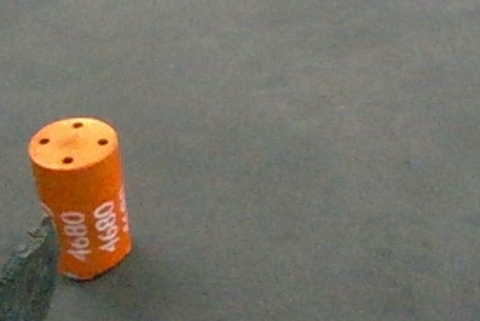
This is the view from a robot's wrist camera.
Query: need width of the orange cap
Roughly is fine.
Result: 40 millimeters
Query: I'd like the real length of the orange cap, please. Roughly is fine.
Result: 86 millimeters
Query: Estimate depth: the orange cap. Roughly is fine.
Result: 350 millimeters
